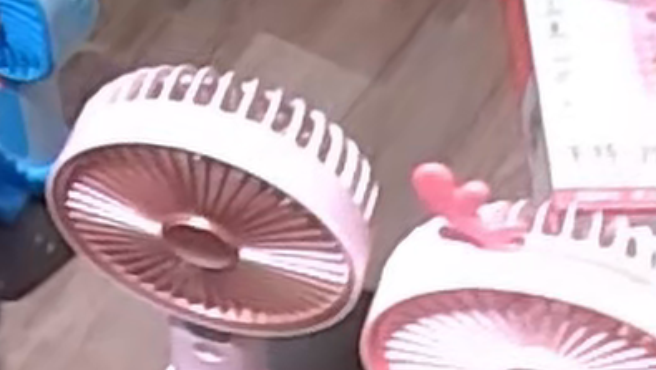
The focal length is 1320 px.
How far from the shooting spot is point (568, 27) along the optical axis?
2.174 feet

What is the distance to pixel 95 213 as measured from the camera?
44.3cm

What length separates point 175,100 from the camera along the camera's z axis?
16.25 inches

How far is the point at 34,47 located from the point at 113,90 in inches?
5.04

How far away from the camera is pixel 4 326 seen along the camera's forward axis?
0.591 metres

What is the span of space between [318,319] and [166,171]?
8.4 centimetres

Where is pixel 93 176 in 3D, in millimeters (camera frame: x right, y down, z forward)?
(-76, -3, 425)

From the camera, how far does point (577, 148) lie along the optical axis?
0.614m

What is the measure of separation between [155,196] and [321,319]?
77 millimetres

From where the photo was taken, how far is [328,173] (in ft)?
1.353

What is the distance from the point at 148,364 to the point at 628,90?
256 mm

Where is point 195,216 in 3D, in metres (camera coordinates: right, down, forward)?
(-0.043, 0.010, 0.429)

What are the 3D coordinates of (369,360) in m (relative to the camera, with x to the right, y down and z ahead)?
(0.014, 0.058, 0.438)

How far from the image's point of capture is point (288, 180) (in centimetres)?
40.3

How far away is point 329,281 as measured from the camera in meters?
0.443

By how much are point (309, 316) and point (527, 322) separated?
0.281ft

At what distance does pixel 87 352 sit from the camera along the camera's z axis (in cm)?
58.9
